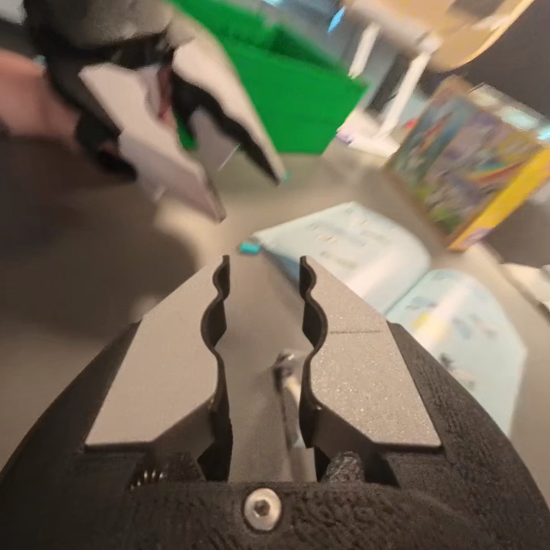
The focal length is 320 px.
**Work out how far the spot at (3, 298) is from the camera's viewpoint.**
about 16.2 centimeters

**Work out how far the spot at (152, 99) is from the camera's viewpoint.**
about 21.1 centimeters

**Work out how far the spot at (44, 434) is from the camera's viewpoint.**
about 6.2 centimeters

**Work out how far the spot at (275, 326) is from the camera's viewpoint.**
about 22.2 centimeters

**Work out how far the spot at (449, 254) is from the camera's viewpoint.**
about 42.2 centimeters

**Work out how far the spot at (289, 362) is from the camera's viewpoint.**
about 18.8 centimeters

